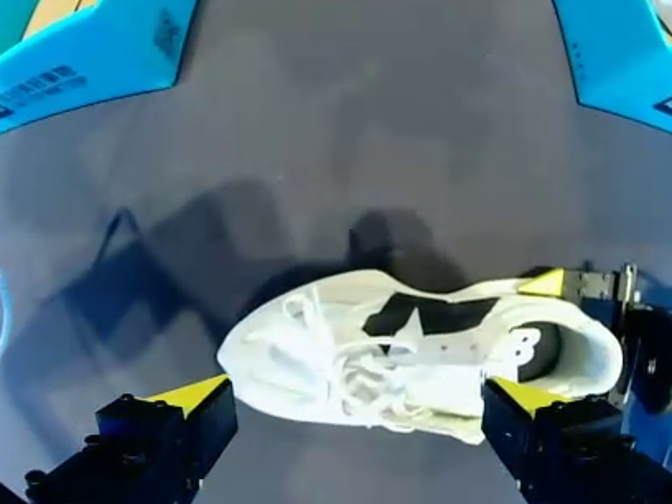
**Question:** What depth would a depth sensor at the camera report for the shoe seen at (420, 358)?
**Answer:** 7.5 inches

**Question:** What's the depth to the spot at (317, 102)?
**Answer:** 11.2 inches

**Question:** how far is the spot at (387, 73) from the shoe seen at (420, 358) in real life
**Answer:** 9.4 inches

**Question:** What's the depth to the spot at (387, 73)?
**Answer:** 11.1 inches

